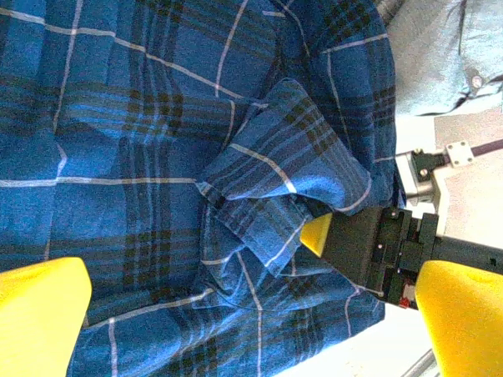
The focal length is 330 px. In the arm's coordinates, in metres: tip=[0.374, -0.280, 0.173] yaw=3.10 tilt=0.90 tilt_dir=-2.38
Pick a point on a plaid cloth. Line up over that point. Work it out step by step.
Plaid cloth: pixel (175, 120)
Where the gripper would land: (102, 236)
Offset right in the picture ≈ 0.043 m
Offset up in the picture ≈ 0.079 m
Picture right, in the arm's axes = (cos(yaw), sin(yaw)) = (cos(3.10), sin(3.10)) = (-0.999, 0.042)
Picture up, in the arm's axes = (-sin(yaw), cos(yaw)) = (-0.042, -0.999)
Move = offset right × picture right + offset up × picture up = 0.043 × (-0.999, 0.042) + 0.079 × (-0.042, -0.999) = (-0.046, -0.077) m
Target = tip + move = (0.374, -0.280) + (-0.046, -0.077) = (0.328, -0.357) m
Distance to move = √((-0.046)² + (-0.077)²) = 0.090 m
Lined up before moving (within 0.02 m)? 0.090 ≥ 0.02, so no
